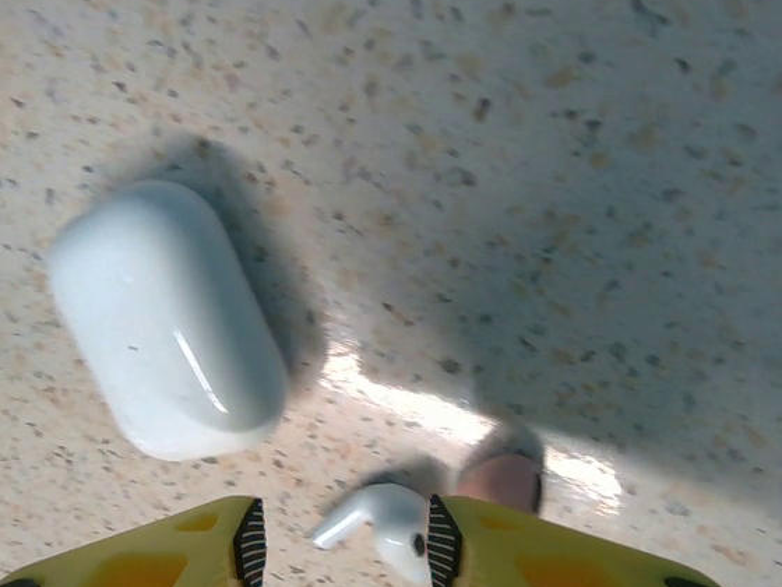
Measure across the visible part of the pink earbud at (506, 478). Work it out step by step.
Real size ~ 1.5 cm
Edges: (466, 469), (541, 487)
Apparent size = sqrt((541 - 466)**2 + (487 - 469)**2) = 77 px
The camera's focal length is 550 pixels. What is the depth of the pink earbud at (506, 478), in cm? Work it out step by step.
Distance = focal length * real size / apparent size = 550 * 1.5 / 77 = 10.7 cm
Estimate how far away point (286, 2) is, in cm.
9.8
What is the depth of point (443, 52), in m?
0.092
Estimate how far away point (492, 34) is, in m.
0.088
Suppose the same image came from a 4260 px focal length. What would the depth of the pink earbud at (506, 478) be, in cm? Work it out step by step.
Distance = focal length * real size / apparent size = 4260 * 1.5 / 77 = 83.0 cm
